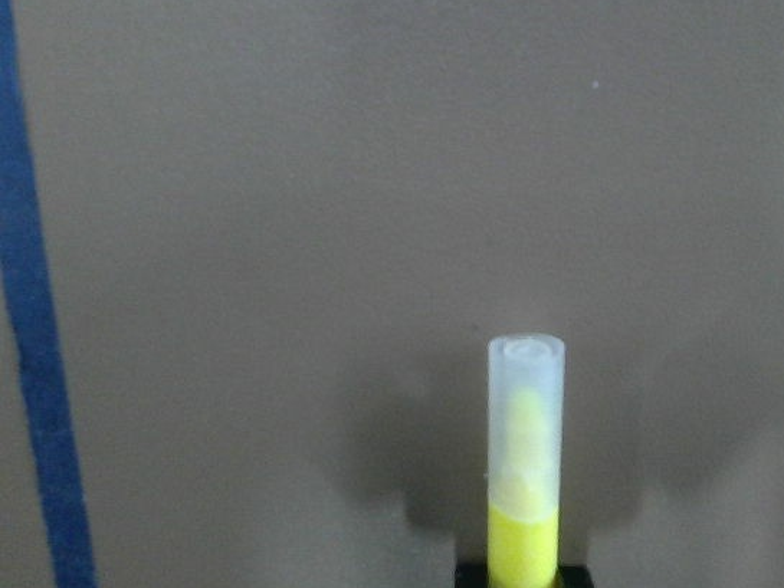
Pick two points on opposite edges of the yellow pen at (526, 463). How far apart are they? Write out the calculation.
True span ~ 1.5 cm
Endpoints: (488, 463), (560, 463)
Apparent span = 560 - 488 = 72 px
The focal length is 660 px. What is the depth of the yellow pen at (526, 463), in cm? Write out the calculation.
Distance from the camera = focal length * true span / apparent span = 660 * 1.5 / 72 = 13.8 cm
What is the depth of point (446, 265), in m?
0.141
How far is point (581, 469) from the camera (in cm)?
15.3
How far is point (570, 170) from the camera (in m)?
0.137
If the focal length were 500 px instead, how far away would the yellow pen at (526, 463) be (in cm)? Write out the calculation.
Distance from the camera = focal length * true span / apparent span = 500 * 1.5 / 72 = 10.4 cm
